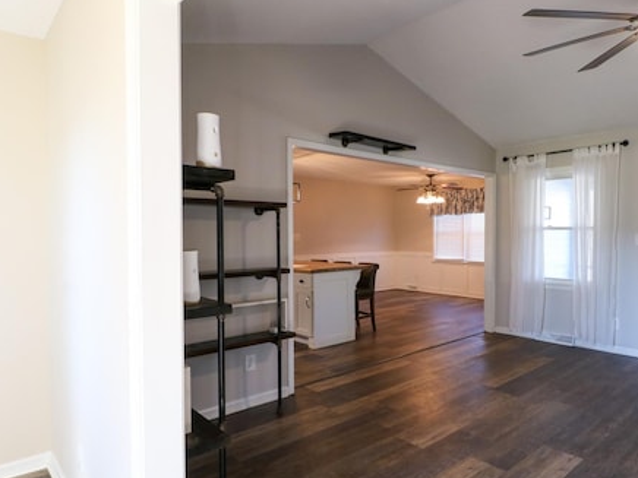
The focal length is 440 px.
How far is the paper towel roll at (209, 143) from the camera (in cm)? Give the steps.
Edge pixels: (209, 112), (208, 167)
Real span: about 24.7 cm
Apparent span = sqrt((209 - 208)^2 + (167 - 112)^2) = 55 px
Distance = focal length * real span / apparent span = 440 * 24.7 / 55 = 197.6 cm
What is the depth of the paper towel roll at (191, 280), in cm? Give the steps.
Edge pixels: (191, 250), (192, 304)
Real span: about 23.2 cm
Apparent span = sqrt((192 - 191)^2 + (304 - 250)^2) = 54 px
Distance = focal length * real span / apparent span = 440 * 23.2 / 54 = 189.0 cm
